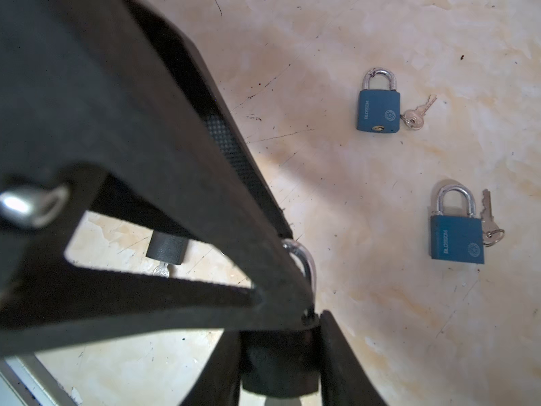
At what distance from the camera does the black padlock seen at (278,365) appear? Round it. The black padlock seen at (278,365) is at a depth of 8 cm.
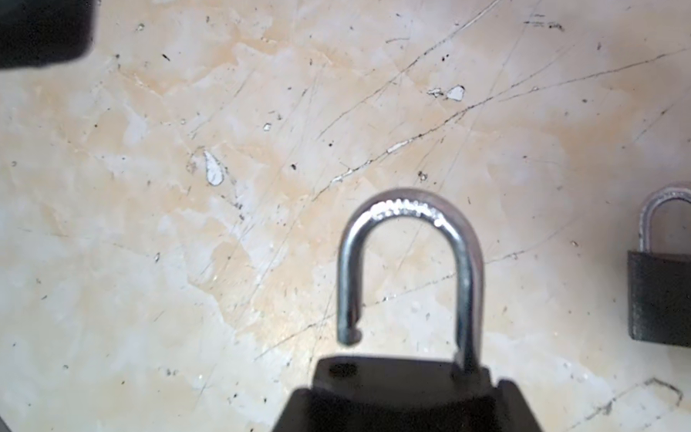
At what distance from the camera does the spot at (489,337) appear? Round it. The spot at (489,337) is at a depth of 21 cm.
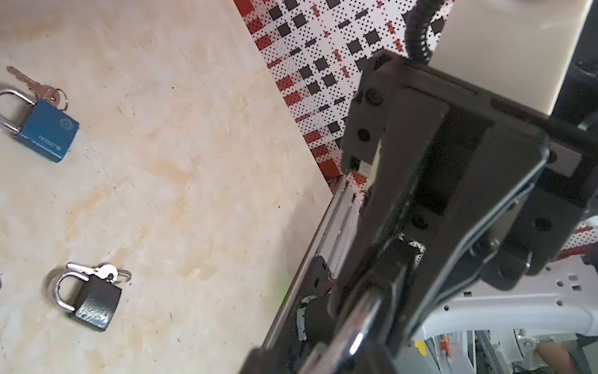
At what distance from the camera does the spot at (175,109) appear? Round it. The spot at (175,109) is at a depth of 46 cm.
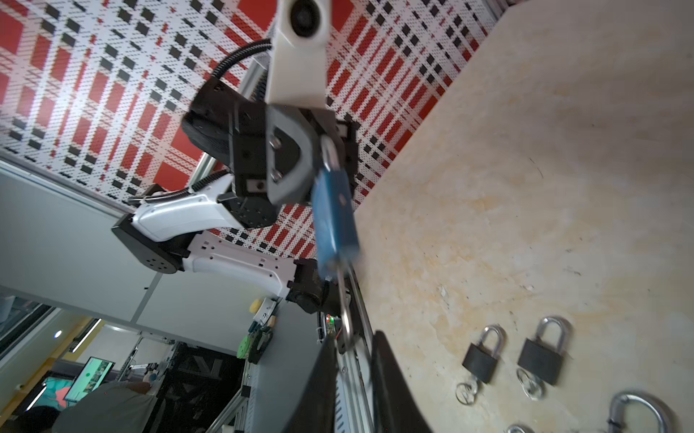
At what distance from the camera does the spot at (184,40) appear? Round it. The spot at (184,40) is at a depth of 56 cm.
